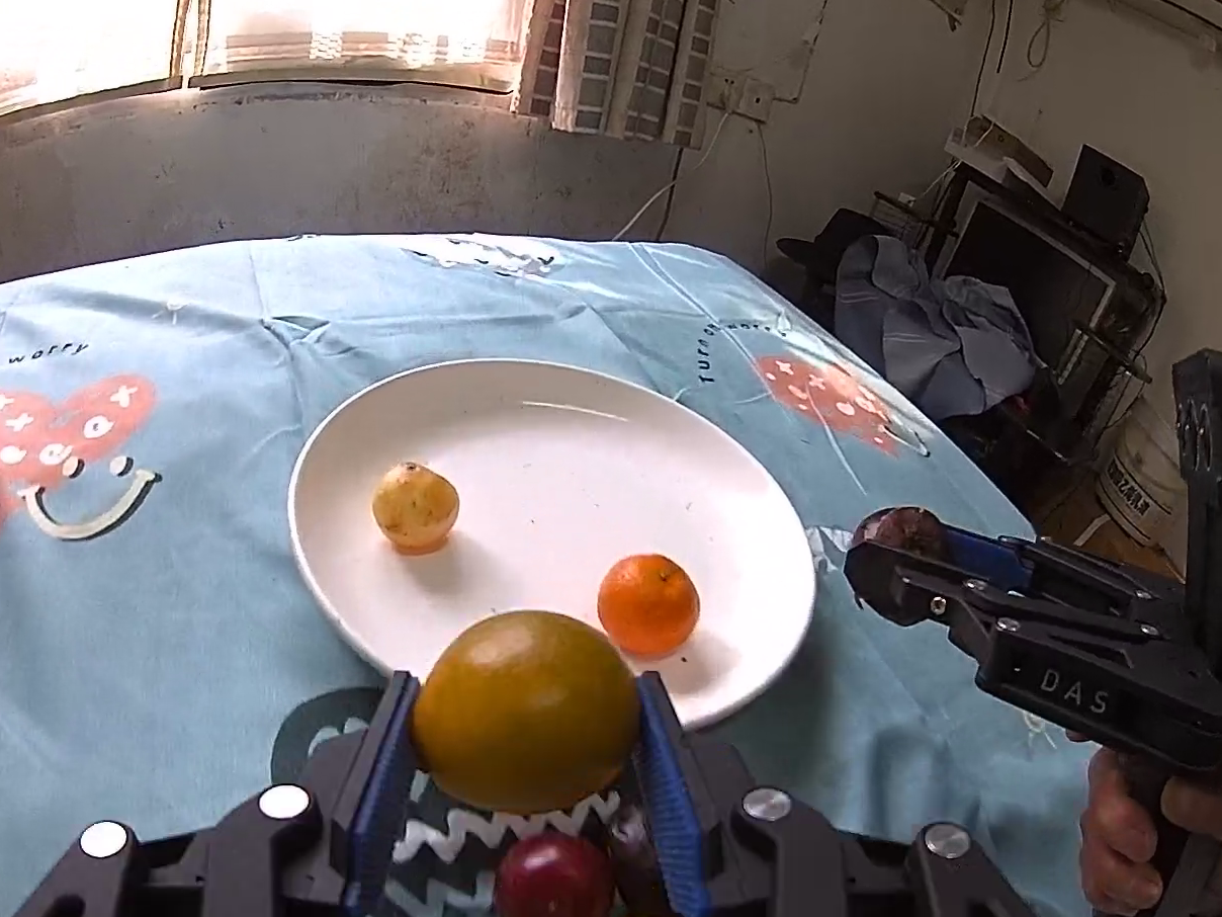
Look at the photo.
**Question:** 1.8 cm wide hole, the small yellow fruit at (413, 503) pass or not
(1) Yes
(2) No
**Answer:** 2

